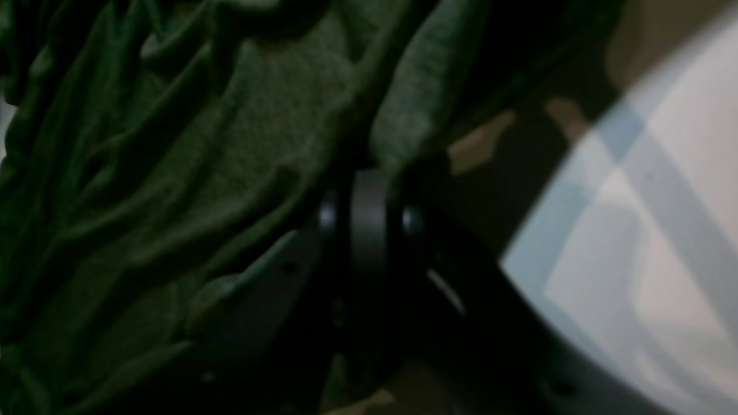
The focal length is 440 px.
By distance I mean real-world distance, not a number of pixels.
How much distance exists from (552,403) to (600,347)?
55mm

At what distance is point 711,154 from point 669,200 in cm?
1.2

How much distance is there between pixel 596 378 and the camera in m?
0.056

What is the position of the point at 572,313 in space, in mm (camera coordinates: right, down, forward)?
(49, 26, 102)

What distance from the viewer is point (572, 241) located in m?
0.104

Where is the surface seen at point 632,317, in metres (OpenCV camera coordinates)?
(0.059, 0.025, 0.094)

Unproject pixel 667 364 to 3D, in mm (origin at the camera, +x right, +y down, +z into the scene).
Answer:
(64, 33, 89)

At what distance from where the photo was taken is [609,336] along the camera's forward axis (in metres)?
0.096

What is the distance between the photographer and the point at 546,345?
0.062 metres

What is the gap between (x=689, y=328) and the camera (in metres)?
0.087

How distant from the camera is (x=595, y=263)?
0.100 m

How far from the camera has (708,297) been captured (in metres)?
0.086

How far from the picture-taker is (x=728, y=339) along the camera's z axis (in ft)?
0.271

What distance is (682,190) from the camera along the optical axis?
0.296ft
